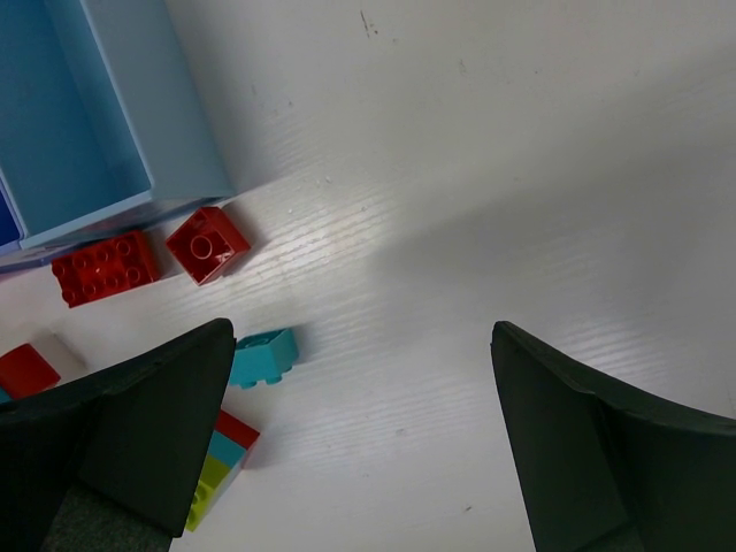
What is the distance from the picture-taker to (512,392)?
0.12 meters

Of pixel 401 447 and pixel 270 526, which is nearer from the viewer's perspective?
pixel 401 447

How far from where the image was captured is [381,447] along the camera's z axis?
272mm

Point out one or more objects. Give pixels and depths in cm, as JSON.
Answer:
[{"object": "cyan brick", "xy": [263, 354], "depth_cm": 24.1}]

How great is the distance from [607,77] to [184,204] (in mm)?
220

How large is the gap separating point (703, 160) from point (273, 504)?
1.035ft

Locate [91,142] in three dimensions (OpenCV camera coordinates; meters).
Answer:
(-0.167, -0.076, 0.260)

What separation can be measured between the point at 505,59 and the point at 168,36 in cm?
17.8

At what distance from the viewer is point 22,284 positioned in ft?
0.97

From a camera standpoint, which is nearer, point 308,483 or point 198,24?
point 198,24

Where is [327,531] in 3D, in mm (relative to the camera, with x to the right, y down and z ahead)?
(-33, 168, 290)

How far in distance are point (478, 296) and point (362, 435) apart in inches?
4.35

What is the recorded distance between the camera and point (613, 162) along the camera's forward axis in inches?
8.80

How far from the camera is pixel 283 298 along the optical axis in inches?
10.48

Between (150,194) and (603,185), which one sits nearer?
(150,194)

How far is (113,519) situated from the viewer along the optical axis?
8.4 centimetres

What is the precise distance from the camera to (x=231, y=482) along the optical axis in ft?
0.88

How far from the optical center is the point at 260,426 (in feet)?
0.93
